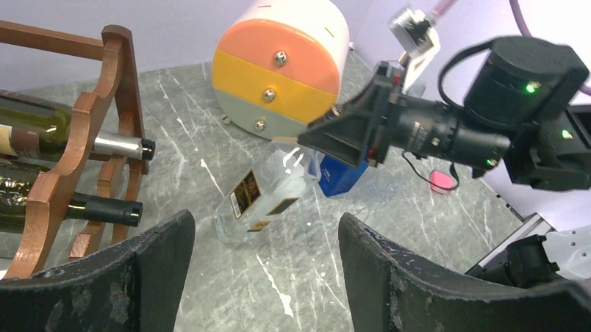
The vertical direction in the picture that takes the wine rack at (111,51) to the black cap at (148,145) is down.
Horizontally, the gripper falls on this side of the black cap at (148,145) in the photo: right
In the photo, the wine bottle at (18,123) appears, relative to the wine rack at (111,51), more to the left.
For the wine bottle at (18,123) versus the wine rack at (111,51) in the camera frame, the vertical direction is down.
